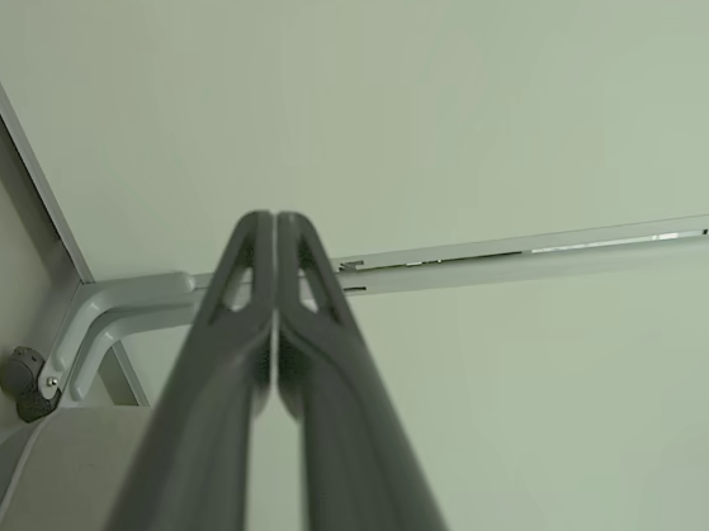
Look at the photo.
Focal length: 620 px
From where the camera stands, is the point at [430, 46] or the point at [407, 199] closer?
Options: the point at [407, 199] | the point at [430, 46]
the point at [430, 46]

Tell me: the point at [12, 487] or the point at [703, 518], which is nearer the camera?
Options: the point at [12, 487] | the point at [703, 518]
the point at [12, 487]

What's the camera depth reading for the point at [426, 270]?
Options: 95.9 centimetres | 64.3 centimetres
95.9 centimetres

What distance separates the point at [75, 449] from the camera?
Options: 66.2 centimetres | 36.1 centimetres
66.2 centimetres

